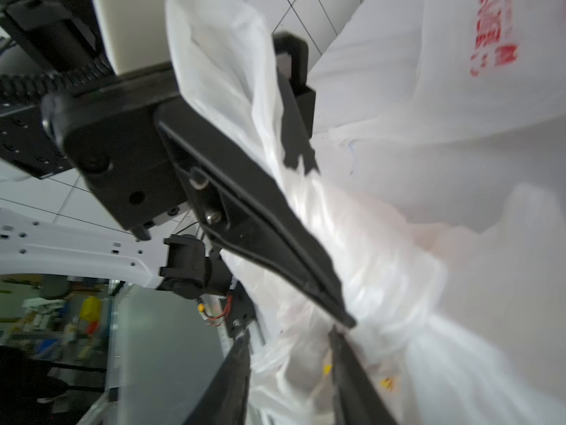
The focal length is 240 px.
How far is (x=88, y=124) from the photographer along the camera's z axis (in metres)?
0.07

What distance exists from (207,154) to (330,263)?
0.05 metres

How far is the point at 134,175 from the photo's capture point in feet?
0.28

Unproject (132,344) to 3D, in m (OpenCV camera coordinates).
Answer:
(-0.418, 0.341, 0.673)

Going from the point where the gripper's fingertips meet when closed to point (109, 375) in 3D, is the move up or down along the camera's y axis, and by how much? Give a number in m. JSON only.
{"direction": "down", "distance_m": 0.387}

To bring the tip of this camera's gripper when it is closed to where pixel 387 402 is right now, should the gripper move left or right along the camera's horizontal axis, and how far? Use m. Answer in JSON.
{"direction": "right", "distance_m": 0.026}

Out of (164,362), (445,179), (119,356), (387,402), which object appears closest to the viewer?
(387,402)

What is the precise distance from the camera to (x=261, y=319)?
1.325 ft

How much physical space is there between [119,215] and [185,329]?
1.731ft

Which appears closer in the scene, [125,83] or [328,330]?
[125,83]

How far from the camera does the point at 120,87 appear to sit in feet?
0.25

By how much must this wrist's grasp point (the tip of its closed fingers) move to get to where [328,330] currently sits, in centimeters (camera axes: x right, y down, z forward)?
(1.6, -0.4, 0.6)

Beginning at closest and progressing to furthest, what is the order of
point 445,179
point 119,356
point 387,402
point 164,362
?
point 387,402 < point 445,179 < point 164,362 < point 119,356

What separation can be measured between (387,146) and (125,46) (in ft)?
1.14

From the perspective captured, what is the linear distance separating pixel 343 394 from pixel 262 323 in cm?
35.6

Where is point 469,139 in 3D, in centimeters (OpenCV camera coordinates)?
(22.5, -8.2, 27.8)

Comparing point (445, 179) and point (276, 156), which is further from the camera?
point (445, 179)

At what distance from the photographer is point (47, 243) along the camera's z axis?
0.30 m

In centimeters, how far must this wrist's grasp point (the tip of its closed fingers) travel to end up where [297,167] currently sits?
6.8

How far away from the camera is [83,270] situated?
0.32 m

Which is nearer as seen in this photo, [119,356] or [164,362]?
[164,362]

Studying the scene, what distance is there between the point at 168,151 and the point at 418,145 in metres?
0.33

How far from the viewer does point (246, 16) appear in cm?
6.4

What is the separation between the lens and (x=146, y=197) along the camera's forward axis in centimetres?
9.5

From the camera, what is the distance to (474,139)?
277 mm

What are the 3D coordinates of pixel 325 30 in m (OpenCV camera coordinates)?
(0.104, -0.408, 0.567)

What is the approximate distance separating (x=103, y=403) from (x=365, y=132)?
918 millimetres
